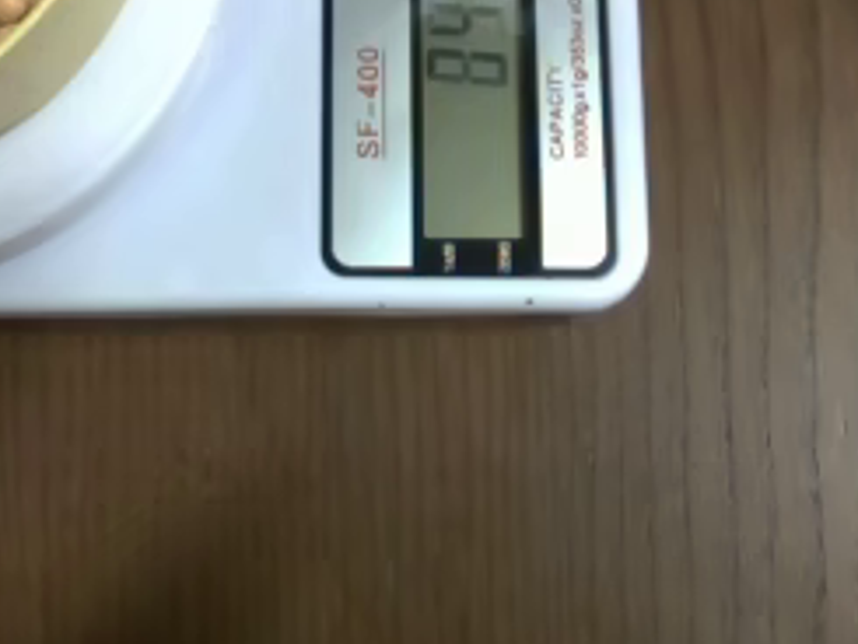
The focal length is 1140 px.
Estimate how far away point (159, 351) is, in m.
0.230
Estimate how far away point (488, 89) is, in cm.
21.7
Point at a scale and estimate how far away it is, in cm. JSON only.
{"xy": [334, 138], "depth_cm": 21.6}
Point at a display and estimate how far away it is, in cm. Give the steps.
Location: (474, 8)
Edge pixels: (425, 108), (516, 108)
Size in pixels = 516 - 425 = 91 px
Physical size: about 1.7 cm
Distance from the camera = focal length * physical size / size in pixels = 1140 * 1.7 / 91 = 21.3 cm
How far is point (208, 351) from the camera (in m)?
0.229
